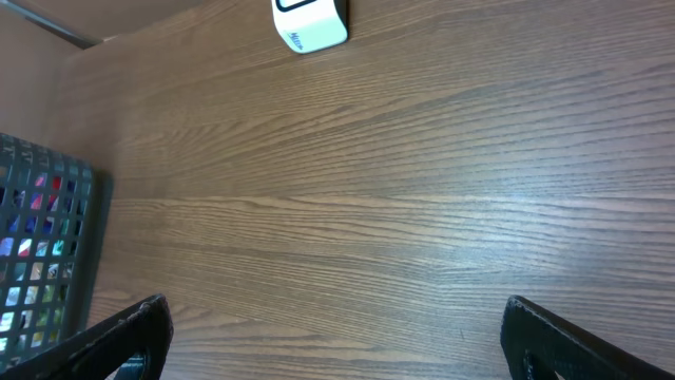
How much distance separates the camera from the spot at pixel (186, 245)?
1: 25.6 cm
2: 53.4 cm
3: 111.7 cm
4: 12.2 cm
2
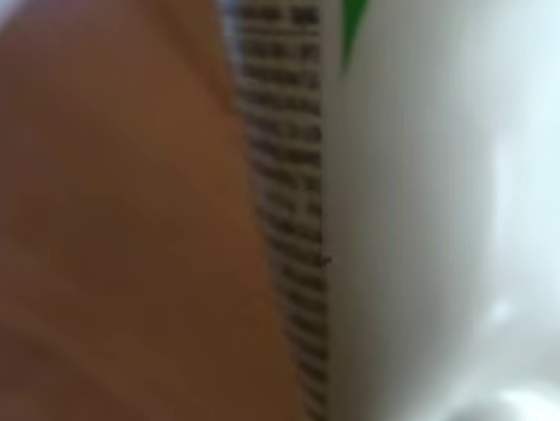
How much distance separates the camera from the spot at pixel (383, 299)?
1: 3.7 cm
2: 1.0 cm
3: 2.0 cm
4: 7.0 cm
4
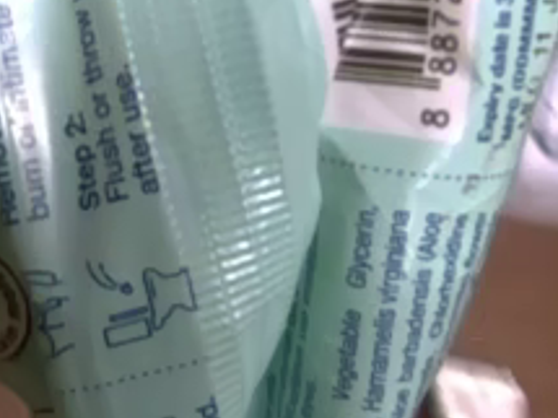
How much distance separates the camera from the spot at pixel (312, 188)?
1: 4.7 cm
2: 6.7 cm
2
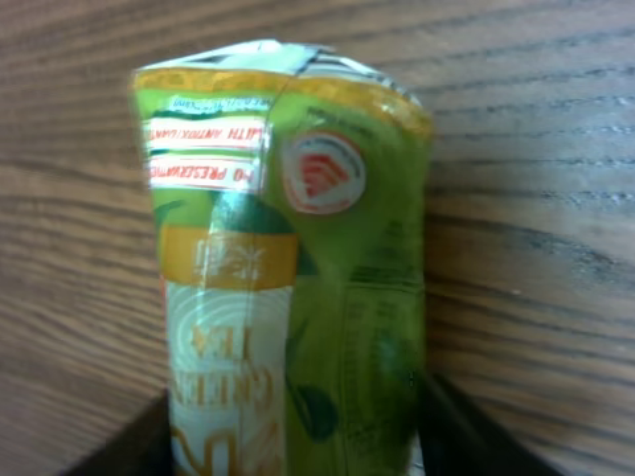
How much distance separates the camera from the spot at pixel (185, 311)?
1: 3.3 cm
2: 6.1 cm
2
